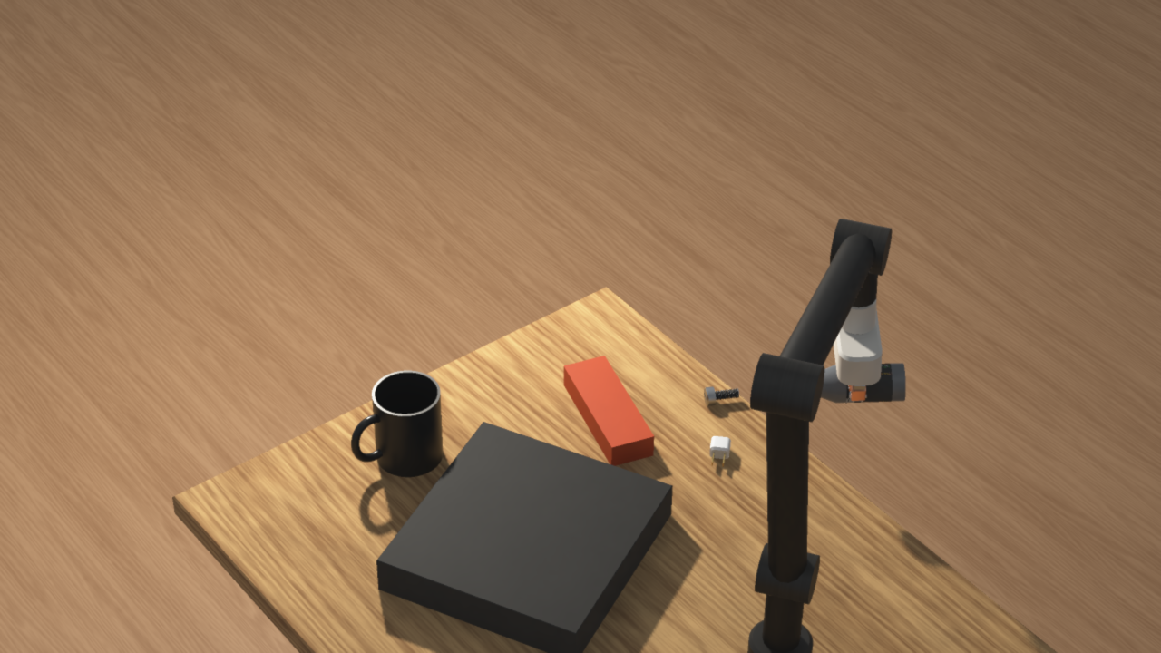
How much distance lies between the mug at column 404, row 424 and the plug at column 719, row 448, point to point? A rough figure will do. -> Just about 0.4 meters.
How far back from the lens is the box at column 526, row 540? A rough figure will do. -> Close to 2.5 meters.
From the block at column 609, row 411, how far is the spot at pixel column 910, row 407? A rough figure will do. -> roughly 1.2 meters
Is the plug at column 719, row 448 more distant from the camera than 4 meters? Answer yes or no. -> no
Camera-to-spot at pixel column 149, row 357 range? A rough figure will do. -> Estimated at 3.8 meters.
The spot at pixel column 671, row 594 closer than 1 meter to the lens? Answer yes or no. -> no
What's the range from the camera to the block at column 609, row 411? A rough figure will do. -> Somewhere near 2.6 meters.
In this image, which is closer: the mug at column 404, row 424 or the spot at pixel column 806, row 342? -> Should be the spot at pixel column 806, row 342.
